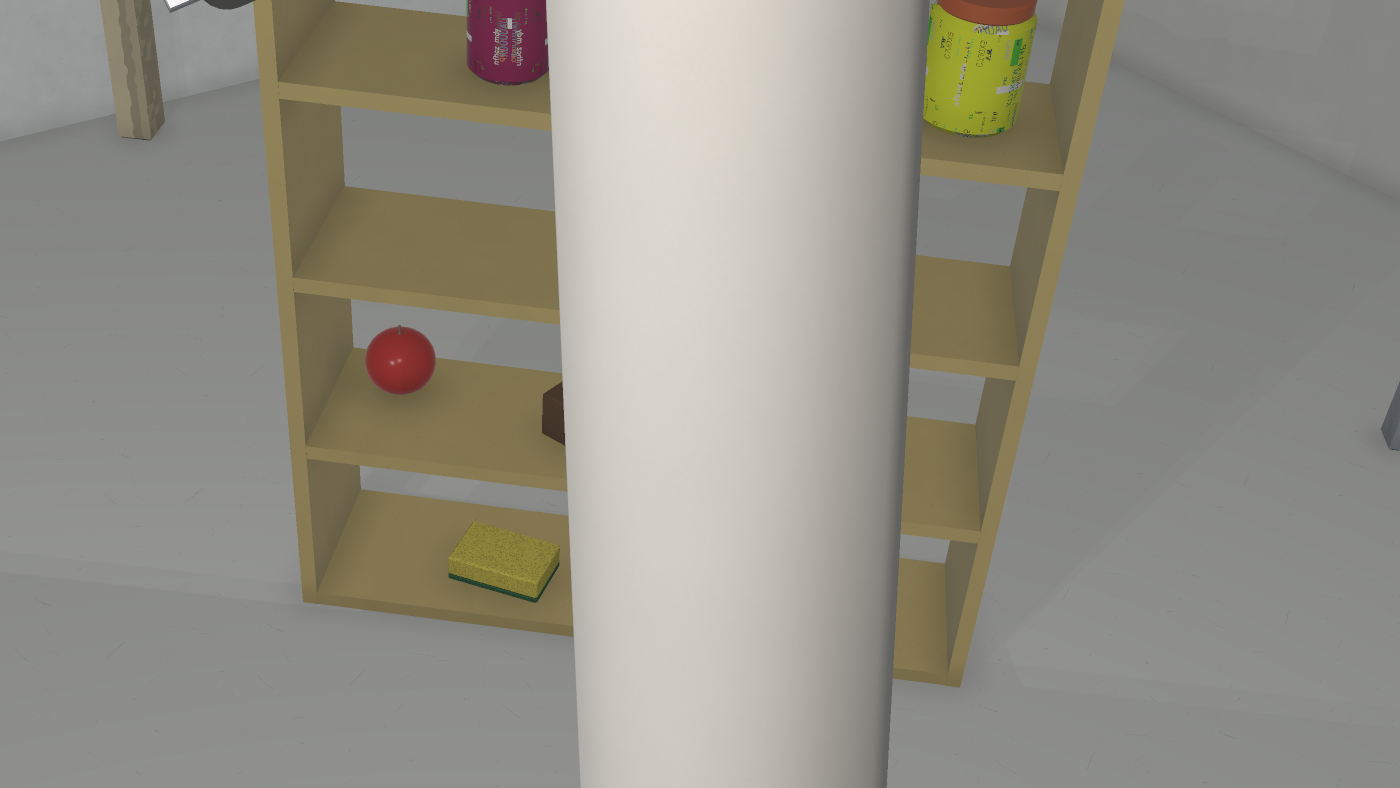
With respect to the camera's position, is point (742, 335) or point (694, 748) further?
point (694, 748)

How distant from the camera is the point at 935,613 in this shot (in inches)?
69.27

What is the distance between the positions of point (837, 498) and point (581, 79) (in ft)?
0.278

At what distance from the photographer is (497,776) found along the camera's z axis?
61.35 inches

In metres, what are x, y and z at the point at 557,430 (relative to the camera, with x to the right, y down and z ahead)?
(-0.138, 0.035, 1.628)

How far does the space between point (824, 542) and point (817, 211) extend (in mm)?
62

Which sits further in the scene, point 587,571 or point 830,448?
point 587,571

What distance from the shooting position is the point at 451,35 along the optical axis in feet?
4.841

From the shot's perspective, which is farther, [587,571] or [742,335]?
[587,571]

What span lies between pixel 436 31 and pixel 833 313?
126.5 cm

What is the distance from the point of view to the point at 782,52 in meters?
0.257

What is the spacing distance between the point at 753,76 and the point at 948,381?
1.897 metres

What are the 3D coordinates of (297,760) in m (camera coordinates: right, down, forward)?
(-0.371, 0.338, 1.555)

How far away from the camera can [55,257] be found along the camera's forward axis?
2.199m

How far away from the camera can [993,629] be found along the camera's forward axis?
1.769m

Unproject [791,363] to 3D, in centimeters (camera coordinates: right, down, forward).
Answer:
(1.5, -0.5, 28.0)

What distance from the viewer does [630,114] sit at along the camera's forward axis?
26.5 cm

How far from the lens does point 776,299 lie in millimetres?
274

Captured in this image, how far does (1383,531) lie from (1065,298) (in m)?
0.545

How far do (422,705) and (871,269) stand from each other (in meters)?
1.409

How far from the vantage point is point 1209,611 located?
71.57 inches
